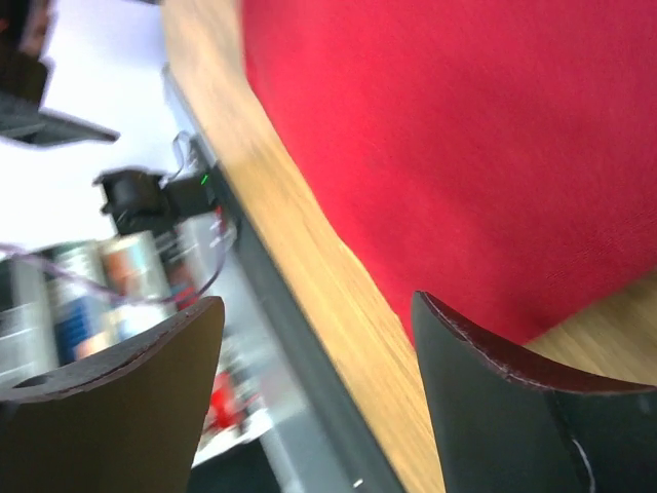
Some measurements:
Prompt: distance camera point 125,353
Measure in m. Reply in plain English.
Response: The distance from the camera to point 125,353 is 0.090 m.

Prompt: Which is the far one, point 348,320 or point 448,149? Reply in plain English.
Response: Of point 348,320 and point 448,149, the more distant from the viewpoint is point 348,320.

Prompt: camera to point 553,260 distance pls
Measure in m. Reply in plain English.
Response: The estimated depth of point 553,260 from the camera is 0.131 m.

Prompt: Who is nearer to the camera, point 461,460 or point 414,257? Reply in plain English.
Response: When point 461,460 and point 414,257 are compared by distance to the camera, the closer is point 461,460.

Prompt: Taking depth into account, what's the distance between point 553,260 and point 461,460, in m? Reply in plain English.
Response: Measured in 3D, the distance from point 553,260 to point 461,460 is 0.071 m.

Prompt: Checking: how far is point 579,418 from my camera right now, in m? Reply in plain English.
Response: The z-distance from the camera to point 579,418 is 0.049 m.

